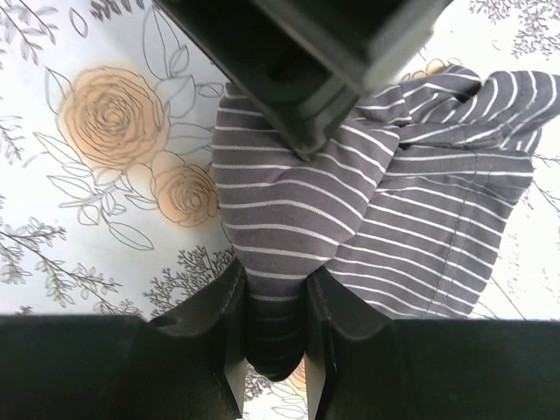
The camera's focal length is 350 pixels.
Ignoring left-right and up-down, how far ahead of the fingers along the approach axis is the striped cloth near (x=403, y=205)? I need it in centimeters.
1.4 cm
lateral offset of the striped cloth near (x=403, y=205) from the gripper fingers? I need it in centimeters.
5.3 cm to the right
